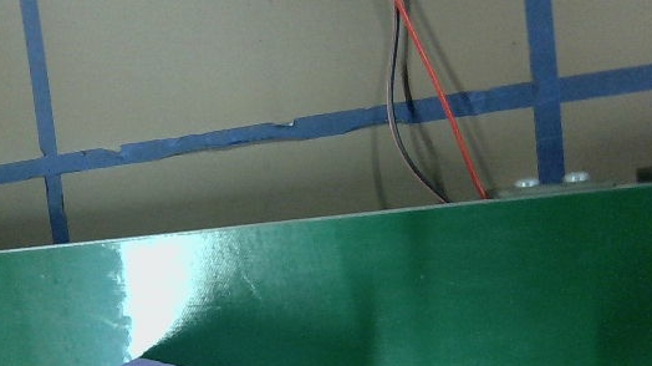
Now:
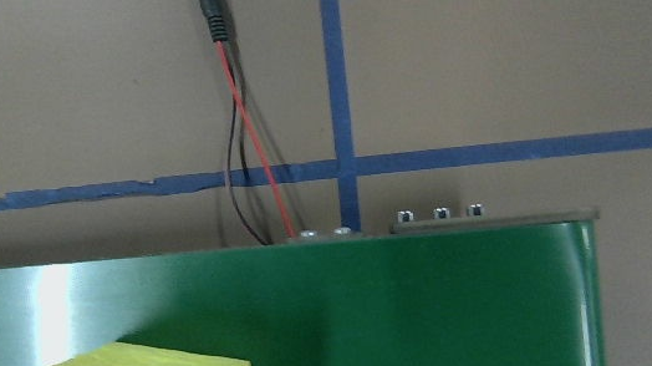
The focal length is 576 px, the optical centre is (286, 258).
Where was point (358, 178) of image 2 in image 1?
[563, 106]
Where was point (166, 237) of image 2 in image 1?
[310, 191]
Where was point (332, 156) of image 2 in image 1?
[527, 77]
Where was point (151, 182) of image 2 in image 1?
[290, 124]
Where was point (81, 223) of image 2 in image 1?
[208, 177]
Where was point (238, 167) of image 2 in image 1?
[400, 99]
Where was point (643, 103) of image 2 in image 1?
out of view
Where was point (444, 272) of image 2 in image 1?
out of view
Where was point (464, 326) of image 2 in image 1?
out of view
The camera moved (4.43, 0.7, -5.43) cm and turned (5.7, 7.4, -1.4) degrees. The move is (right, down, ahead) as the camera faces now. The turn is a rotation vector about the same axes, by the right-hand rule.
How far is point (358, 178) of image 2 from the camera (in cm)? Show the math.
Same point in image 1: (563, 106)
Lens distortion: small
Corrected for the turn = (563, 106) rotated by (-5.7, -7.4, 1.4) degrees = (475, 177)
Disparity in x = 475 - 358 = 117 px
Pixels from centre = 475 - 286 = 189 px
Depth = (focal length * move right - pixels from centre * move ahead) / disparity = (576 * 4.43 - 189 * (-5.43)) / 117 = (2551.68 - (-1026.27)) / 117 = 3577.95 / 117 = 30.6 cm
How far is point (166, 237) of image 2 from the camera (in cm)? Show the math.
Same point in image 1: (310, 191)
Lens distortion: small
Corrected for the turn = (310, 191) rotated by (-5.7, -7.4, 1.4) degrees = (236, 248)
Disparity in x = 236 - 166 = 70 px
Pixels from centre = 236 - 286 = -50 px
Depth = (focal length * move right - pixels from centre * move ahead) / disparity = (576 * 4.43 - (-50) * (-5.43)) / 70 = (2551.68 - 271.5) / 70 = 2280.18 / 70 = 32.6 cm
